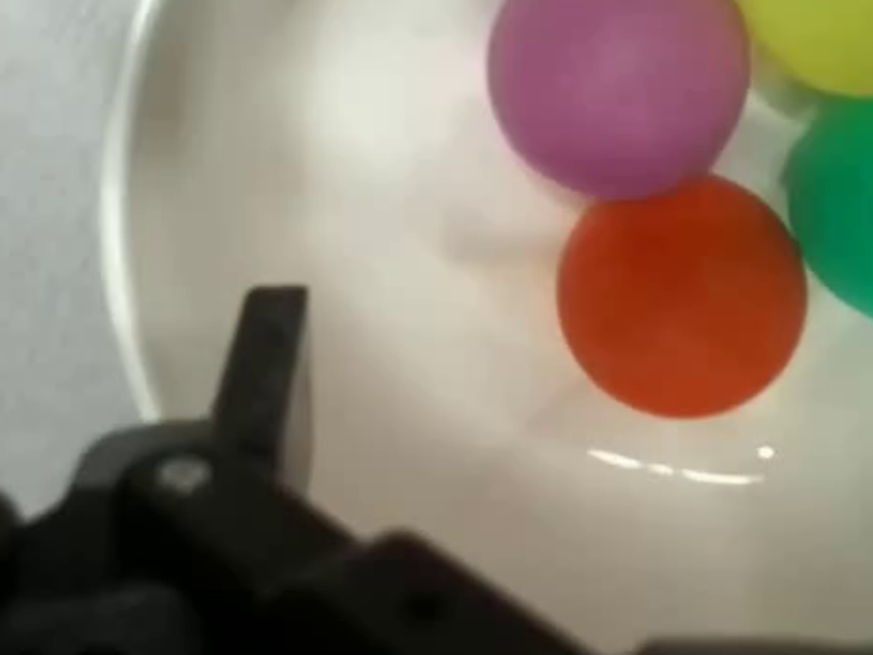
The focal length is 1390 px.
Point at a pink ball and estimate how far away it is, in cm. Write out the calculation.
Position in the image: (619, 42)
Edges: (488, 67), (748, 67)
Size in pixels = 748 - 488 = 260 px
Real size ≈ 4.0 cm
Depth = focal length × real size / size in pixels = 1390 × 4.0 / 260 = 21.4 cm
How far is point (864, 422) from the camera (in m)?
0.254
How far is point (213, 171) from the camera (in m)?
0.208
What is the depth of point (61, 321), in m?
0.272
